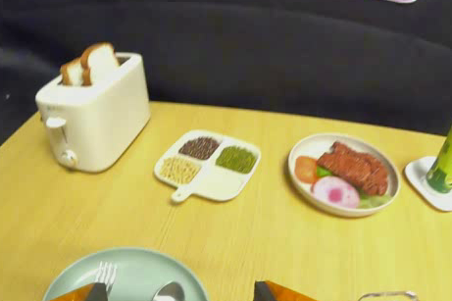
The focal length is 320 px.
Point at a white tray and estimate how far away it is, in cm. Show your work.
Location: (207, 170)
Endpoints: (155, 166), (256, 166)
Span in the image = 256 - 155 = 101 px
Real span ~ 17.7 cm
Distance = focal length * real span / span in the image = 320 * 17.7 / 101 = 56.1 cm
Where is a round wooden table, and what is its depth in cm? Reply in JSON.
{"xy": [234, 259], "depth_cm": 41.1}
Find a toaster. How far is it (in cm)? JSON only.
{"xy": [92, 112], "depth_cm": 49.7}
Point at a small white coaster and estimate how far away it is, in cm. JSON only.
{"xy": [448, 200], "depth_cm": 42.8}
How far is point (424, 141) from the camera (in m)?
0.594
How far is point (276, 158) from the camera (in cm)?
58.6
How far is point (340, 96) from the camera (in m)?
0.687
